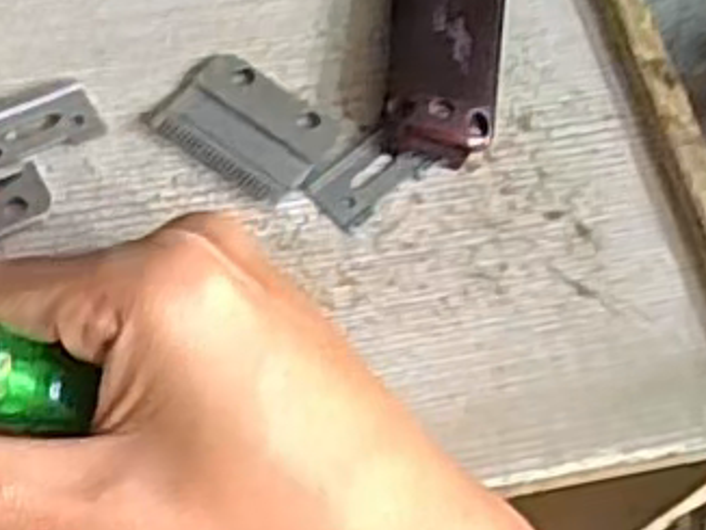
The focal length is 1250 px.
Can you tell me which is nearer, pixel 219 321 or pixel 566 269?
pixel 219 321

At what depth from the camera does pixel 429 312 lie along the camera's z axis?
35.8 centimetres

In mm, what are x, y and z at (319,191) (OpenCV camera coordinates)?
(-10, -22, 366)

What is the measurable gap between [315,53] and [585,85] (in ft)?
0.277

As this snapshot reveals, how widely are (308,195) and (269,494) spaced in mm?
121

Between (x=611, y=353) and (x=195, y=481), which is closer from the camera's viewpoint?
(x=195, y=481)

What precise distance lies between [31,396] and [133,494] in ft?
0.100

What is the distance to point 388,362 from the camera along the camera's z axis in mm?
351

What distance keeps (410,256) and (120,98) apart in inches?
3.89

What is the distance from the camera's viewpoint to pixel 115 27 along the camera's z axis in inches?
15.16

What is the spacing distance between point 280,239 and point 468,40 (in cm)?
8.2

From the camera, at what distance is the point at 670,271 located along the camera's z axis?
1.213 feet

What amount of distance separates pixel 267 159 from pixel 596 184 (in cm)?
9.9

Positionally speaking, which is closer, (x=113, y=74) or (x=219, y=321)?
(x=219, y=321)

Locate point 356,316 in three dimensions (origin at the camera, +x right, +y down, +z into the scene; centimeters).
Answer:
(0.1, 1.5, 35.5)

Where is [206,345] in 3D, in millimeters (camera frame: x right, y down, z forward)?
(-30, 17, 259)

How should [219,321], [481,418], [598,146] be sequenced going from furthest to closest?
1. [598,146]
2. [481,418]
3. [219,321]

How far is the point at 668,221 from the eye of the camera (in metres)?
0.377

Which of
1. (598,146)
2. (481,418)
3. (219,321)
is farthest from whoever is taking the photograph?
(598,146)

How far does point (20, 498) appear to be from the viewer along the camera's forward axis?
0.838ft

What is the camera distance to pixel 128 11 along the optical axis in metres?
0.388

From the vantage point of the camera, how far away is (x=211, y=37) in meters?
0.387

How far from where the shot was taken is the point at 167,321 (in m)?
0.257
